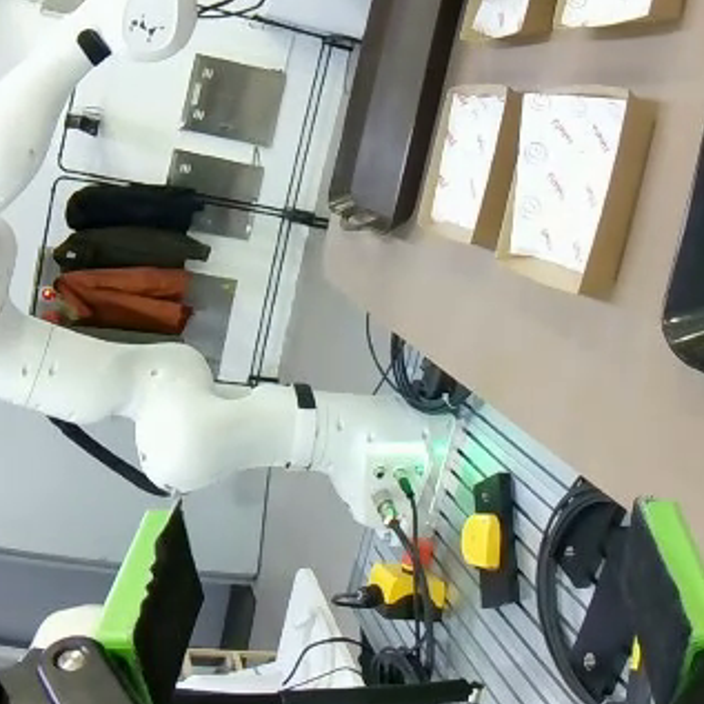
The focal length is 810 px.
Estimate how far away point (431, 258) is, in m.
0.845
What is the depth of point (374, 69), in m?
1.121
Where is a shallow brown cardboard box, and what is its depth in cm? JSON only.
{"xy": [505, 156], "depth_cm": 70.2}
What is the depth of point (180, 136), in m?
3.989
